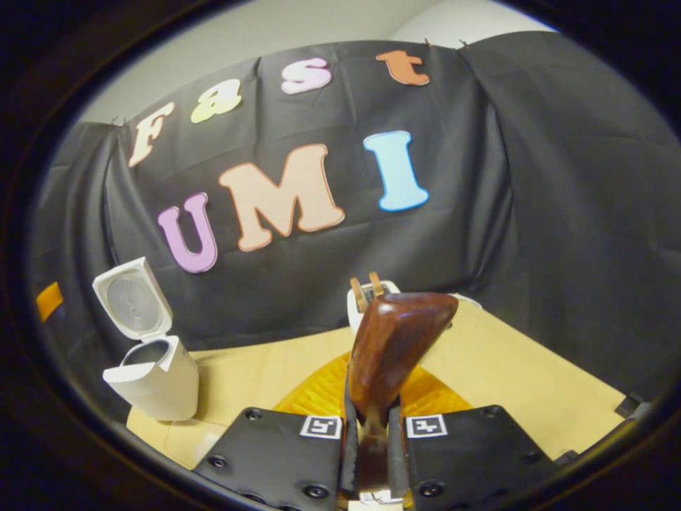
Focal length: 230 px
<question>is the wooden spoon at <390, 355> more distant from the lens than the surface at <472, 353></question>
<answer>No</answer>
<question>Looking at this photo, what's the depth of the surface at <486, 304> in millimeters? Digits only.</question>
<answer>742</answer>
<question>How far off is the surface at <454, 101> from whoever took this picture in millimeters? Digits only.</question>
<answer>634</answer>
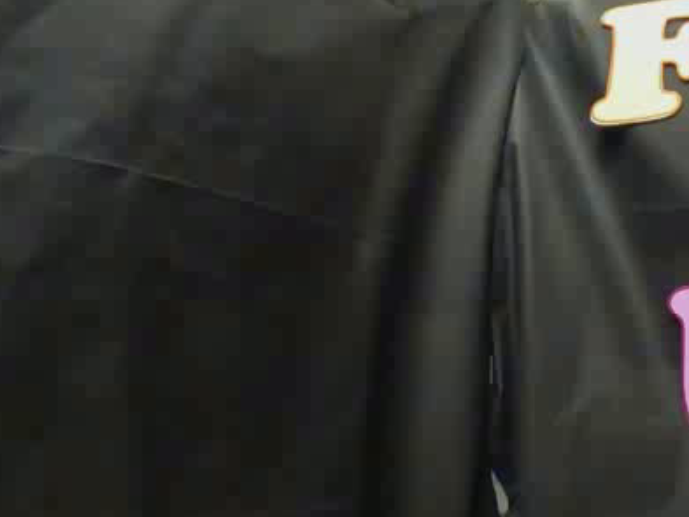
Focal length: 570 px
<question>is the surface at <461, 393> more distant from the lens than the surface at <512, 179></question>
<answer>No</answer>
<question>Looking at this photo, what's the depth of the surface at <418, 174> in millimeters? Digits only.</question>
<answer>853</answer>
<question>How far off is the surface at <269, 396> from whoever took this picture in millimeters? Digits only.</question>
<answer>624</answer>
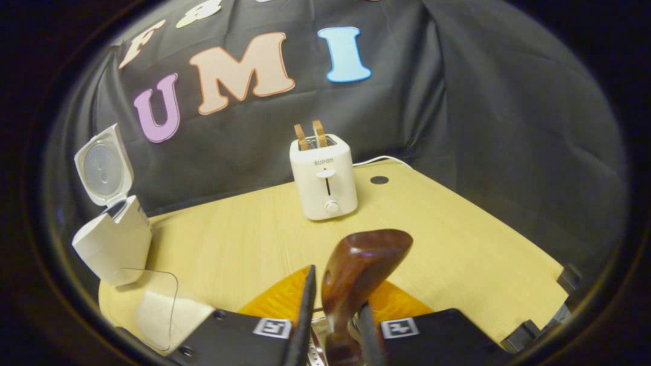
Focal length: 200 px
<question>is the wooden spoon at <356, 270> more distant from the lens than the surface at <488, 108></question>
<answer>No</answer>
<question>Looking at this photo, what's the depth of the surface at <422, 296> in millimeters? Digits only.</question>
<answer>199</answer>
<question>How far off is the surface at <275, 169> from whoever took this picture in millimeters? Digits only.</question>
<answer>729</answer>
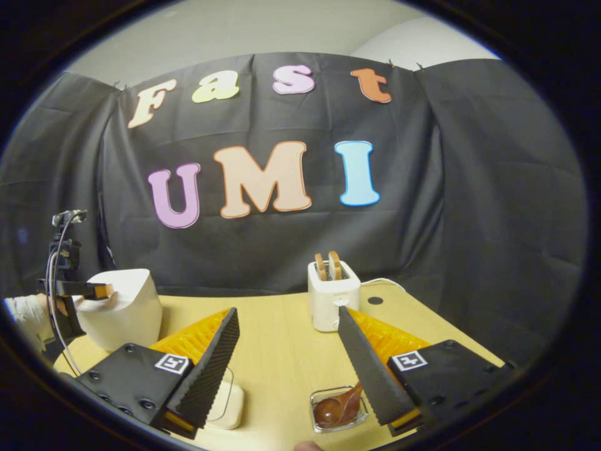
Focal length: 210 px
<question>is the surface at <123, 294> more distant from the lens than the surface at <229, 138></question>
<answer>No</answer>
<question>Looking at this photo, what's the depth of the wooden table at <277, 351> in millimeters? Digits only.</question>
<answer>409</answer>
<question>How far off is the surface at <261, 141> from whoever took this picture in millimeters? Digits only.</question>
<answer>746</answer>
